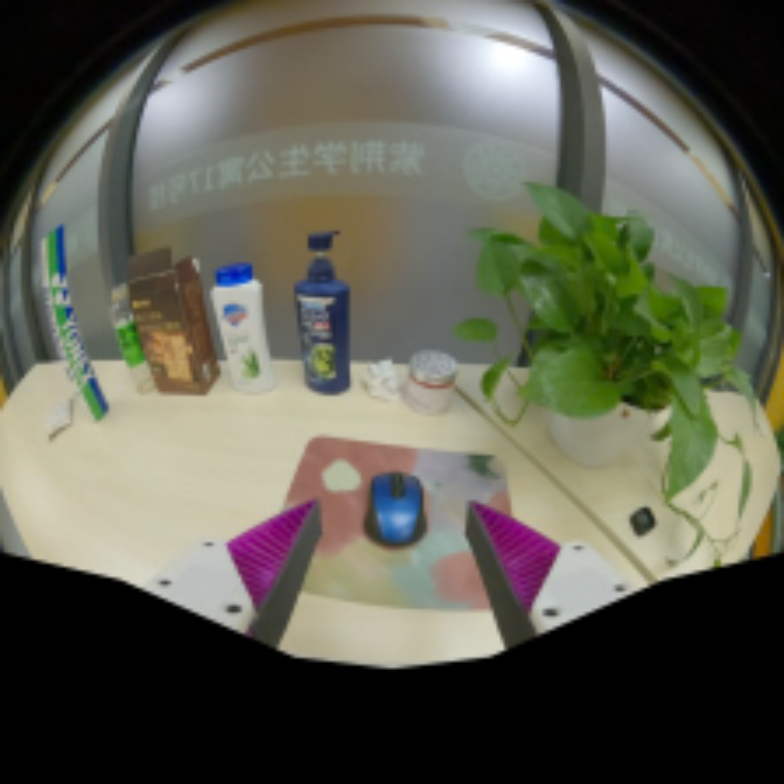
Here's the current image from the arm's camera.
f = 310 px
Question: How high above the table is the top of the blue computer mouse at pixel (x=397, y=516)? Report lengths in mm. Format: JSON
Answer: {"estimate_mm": 42}

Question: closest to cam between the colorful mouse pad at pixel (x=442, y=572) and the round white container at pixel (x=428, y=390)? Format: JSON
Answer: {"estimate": "colorful mouse pad"}

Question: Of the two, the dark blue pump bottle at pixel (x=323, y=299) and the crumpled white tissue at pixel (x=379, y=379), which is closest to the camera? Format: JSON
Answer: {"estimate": "dark blue pump bottle"}

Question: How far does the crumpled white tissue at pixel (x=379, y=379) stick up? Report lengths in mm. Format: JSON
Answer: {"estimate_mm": 34}

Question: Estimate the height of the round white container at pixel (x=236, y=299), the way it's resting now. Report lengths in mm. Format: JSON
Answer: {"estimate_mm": 195}

